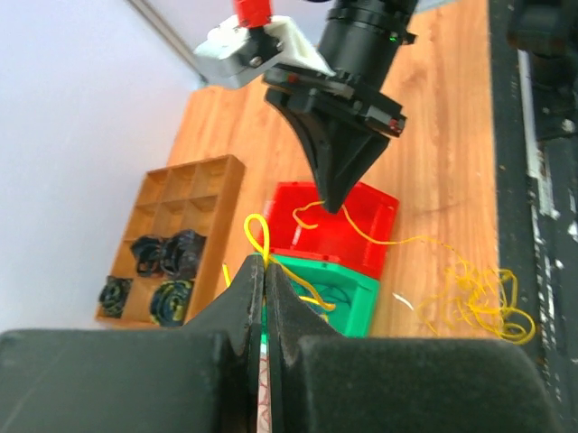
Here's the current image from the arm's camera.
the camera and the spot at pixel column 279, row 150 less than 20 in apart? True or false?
false
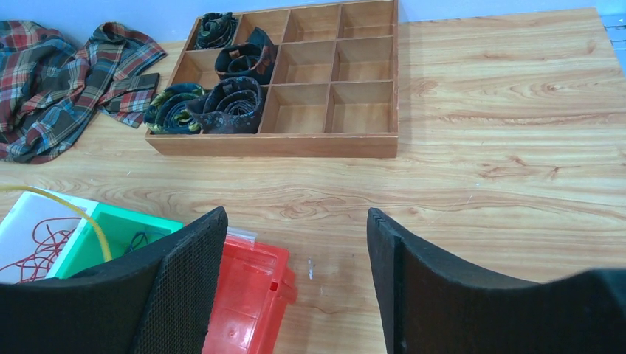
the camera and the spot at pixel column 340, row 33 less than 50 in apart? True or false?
true
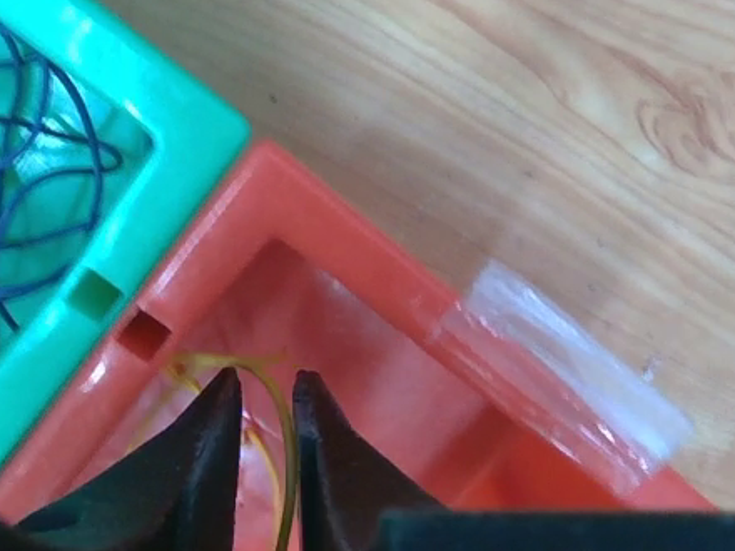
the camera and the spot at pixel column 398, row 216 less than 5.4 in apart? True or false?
false
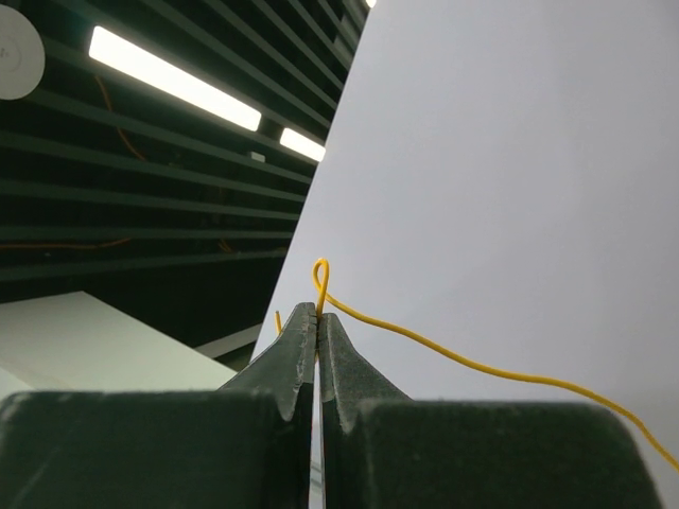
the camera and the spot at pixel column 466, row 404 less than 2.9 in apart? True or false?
true
